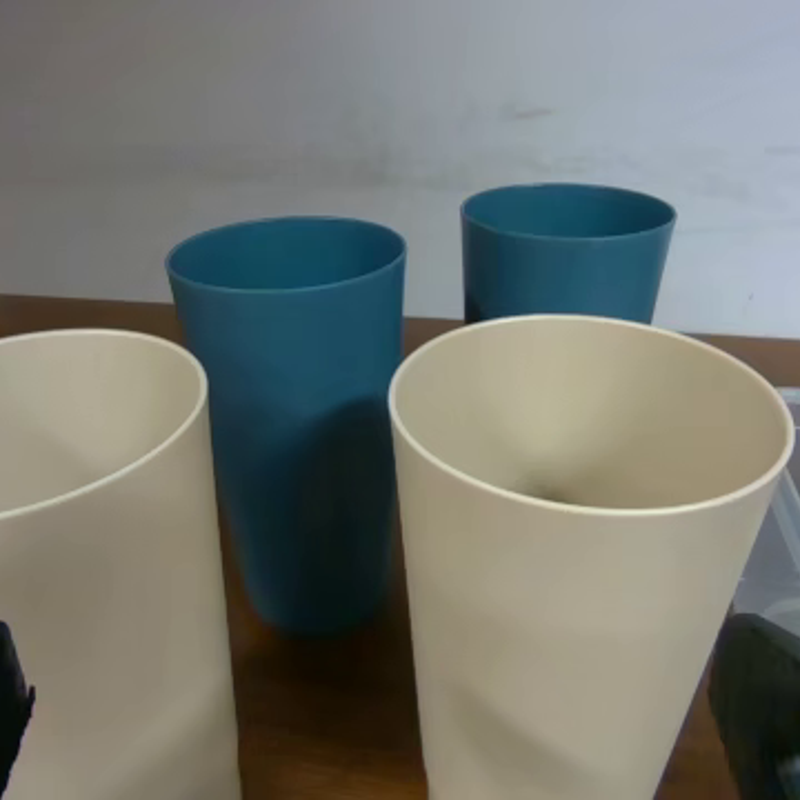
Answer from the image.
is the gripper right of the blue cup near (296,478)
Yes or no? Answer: yes
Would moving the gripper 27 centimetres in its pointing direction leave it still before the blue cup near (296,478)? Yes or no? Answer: no
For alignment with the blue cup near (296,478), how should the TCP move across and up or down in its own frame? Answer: left 2.9 centimetres, down 7.5 centimetres
